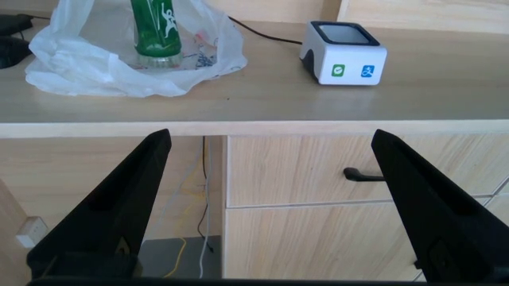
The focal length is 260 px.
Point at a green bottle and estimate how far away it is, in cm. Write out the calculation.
Position in the image: (157, 38)
Endpoints: (136, 35), (178, 31)
Apparent span = sqrt((178 - 136)^2 + (35 - 31)^2) = 42 px
True span ≈ 5.9 cm
Depth = focal length * true span / apparent span = 260 * 5.9 / 42 = 36.5 cm
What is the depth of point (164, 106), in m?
0.307
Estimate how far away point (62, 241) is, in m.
0.066
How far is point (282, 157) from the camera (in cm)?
34.4
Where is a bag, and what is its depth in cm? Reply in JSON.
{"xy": [85, 63], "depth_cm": 26.1}
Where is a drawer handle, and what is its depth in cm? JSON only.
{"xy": [354, 175], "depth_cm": 36.7}
